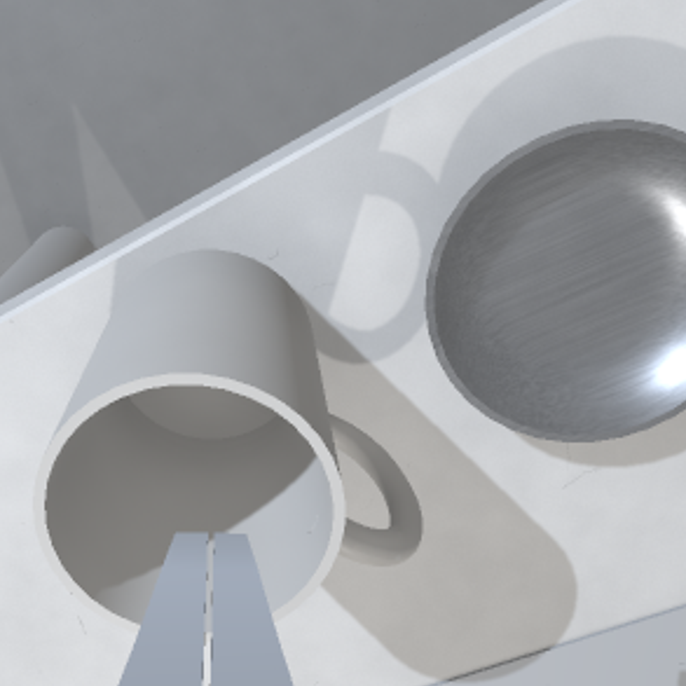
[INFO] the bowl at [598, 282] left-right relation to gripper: right
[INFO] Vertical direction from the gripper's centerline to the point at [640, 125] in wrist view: up
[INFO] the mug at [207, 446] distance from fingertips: 7.1in
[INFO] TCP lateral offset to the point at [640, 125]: 5.3in right
